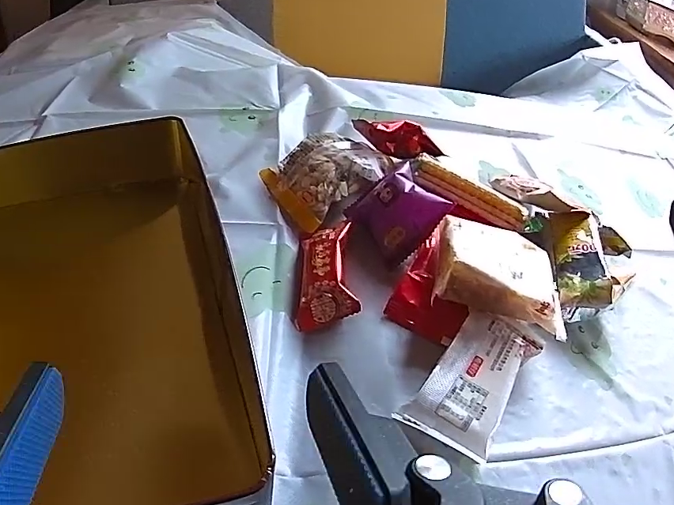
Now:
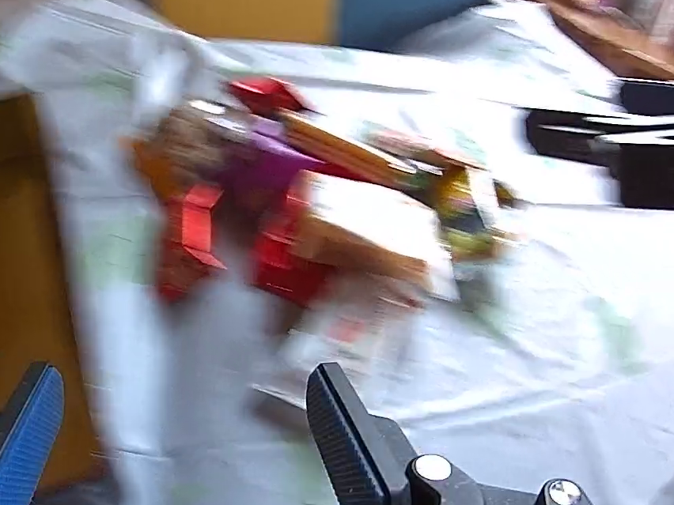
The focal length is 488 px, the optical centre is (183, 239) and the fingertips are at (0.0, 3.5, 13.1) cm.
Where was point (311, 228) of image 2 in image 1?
[442, 267]
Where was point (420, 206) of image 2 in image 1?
[538, 250]
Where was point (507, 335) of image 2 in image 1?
[612, 378]
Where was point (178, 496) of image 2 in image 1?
out of view
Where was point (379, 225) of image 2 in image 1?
[505, 267]
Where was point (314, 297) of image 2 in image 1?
[445, 334]
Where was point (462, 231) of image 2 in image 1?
[573, 275]
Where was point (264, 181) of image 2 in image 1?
[398, 219]
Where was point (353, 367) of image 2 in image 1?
[478, 400]
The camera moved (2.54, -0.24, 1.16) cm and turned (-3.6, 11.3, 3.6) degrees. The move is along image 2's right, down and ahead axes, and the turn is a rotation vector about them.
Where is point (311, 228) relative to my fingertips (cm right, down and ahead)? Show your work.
Match in image 1: (442, 267)
Lens distortion: too large to triangulate
Depth ≈ 22.8 cm
Right of the camera = (x - centre x) · depth / focal length = (311 - 183) · 22.8 / 488 = 6.0 cm
Down from the camera = (y - centre y) · depth / focal length = (228 - 239) · 22.8 / 488 = -0.5 cm
Offset = (right, down, depth) - fingertips = (6.0, -0.5, 22.8) - (0.0, 3.5, 13.1) = (6.0, -4.0, 9.7) cm
Would the fingertips close on that exact spot? no
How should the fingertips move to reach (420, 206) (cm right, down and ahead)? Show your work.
Match in image 1: (538, 250)
Lens distortion: too large to triangulate
Depth ≈ 25.4 cm
Right of the camera ≈ 13.5 cm
Down from the camera ≈ -1.9 cm
Offset = (right, down, depth) - fingertips = (13.5, -1.9, 25.4) - (0.0, 3.5, 13.1) = (13.5, -5.4, 12.3) cm
Would the fingertips close on that exact spot? no
